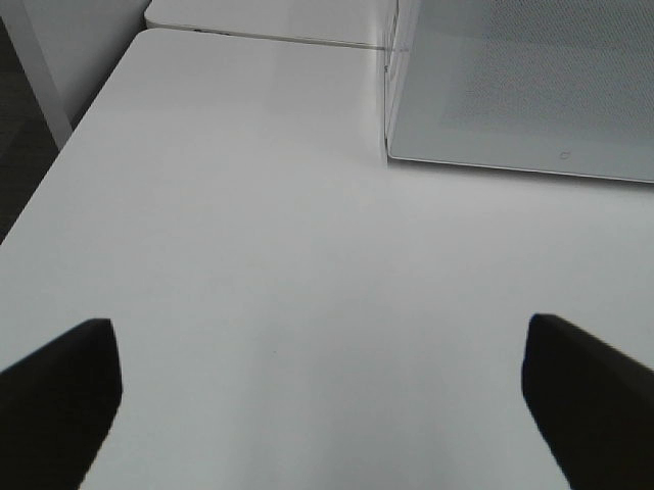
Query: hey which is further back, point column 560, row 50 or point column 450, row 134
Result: point column 450, row 134
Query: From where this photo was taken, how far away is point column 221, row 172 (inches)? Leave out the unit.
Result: 19.8
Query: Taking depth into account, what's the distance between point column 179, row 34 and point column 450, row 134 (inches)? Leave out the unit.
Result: 15.8
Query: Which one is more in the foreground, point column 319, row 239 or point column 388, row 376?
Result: point column 388, row 376
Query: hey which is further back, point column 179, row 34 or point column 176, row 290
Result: point column 179, row 34
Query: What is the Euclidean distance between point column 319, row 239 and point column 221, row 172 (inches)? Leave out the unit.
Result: 5.1
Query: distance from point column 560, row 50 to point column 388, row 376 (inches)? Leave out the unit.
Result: 11.3
